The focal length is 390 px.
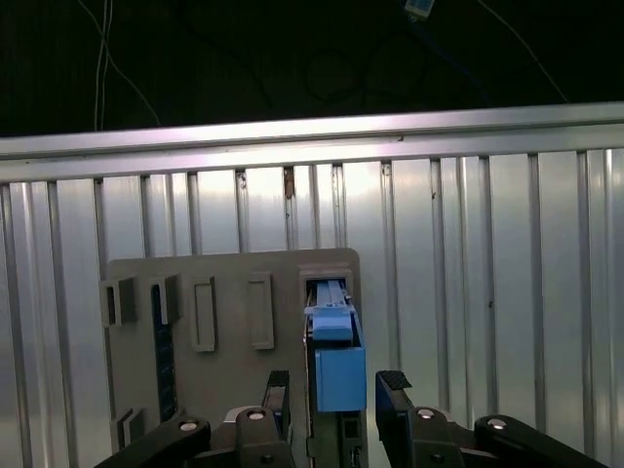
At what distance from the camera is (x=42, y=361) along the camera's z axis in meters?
0.329

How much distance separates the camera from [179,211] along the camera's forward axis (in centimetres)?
32.1

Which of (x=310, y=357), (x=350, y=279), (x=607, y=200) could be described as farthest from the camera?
(x=607, y=200)

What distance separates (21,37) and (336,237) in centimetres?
131.3

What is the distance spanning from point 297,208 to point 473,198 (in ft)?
0.475

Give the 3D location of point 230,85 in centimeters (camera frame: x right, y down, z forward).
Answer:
(-22.5, -43.6, 109.8)

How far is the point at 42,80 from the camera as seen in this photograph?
112.0cm

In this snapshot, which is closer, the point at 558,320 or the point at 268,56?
the point at 558,320

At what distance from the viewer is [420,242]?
1.048ft

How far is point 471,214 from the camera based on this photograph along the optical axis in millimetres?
318

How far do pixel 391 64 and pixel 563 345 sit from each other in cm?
96.2

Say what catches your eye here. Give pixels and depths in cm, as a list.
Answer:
- disk (336, 336): 15.5 cm

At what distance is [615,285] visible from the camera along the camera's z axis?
12.49 inches

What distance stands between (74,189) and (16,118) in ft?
3.577

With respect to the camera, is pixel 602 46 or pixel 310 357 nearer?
pixel 310 357

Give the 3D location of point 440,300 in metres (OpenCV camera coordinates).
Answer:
(0.109, 0.052, 0.321)

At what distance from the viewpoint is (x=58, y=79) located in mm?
1119

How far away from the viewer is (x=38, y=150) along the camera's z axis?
320mm
